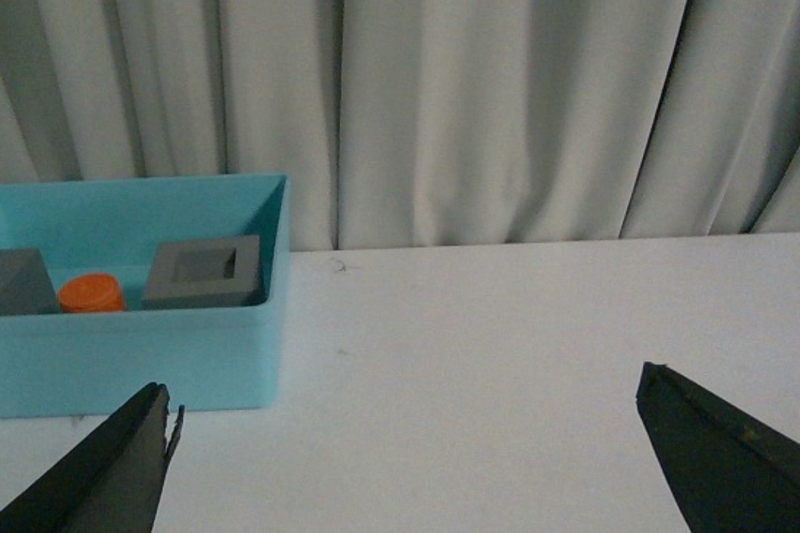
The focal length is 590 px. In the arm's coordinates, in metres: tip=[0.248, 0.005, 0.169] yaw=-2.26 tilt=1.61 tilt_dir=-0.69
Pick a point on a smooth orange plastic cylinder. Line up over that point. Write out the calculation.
Smooth orange plastic cylinder: pixel (90, 293)
Spot straight below the gripper: below the picture
Error right in the picture ~ -0.206 m
Error up in the picture ~ 0.313 m
Picture right, in the arm's axes = (cos(yaw), sin(yaw)) = (cos(-2.26), sin(-2.26)) = (-0.636, -0.772)
Picture up, in the arm's axes = (-sin(yaw), cos(yaw)) = (0.772, -0.636)
Move = error right * picture right + error up * picture up = -0.206 * (-0.636, -0.772) + 0.313 * (0.772, -0.636) = (0.373, -0.040) m
New position = tip + move = (0.248, 0.005) + (0.373, -0.040) = (0.621, -0.035) m
Distance to move = sqrt(0.373**2 + (-0.040)**2) = 0.375 m
Already lined up (within 0.02 m)? 0.375 >= 0.02, so no
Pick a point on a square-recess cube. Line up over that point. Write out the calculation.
Square-recess cube: pixel (201, 273)
Spot straight below the gripper: below the picture
Error right in the picture ~ -0.124 m
Error up in the picture ~ 0.342 m
Picture right, in the arm's axes = (cos(yaw), sin(yaw)) = (cos(-2.26), sin(-2.26)) = (-0.636, -0.772)
Picture up, in the arm's axes = (-sin(yaw), cos(yaw)) = (0.772, -0.636)
Move = error right * picture right + error up * picture up = -0.124 * (-0.636, -0.772) + 0.342 * (0.772, -0.636) = (0.343, -0.122) m
New position = tip + move = (0.248, 0.005) + (0.343, -0.122) = (0.591, -0.117) m
Distance to move = sqrt(0.343**2 + (-0.122)**2) = 0.364 m
Already lined up (within 0.02 m)? 0.364 >= 0.02, so no
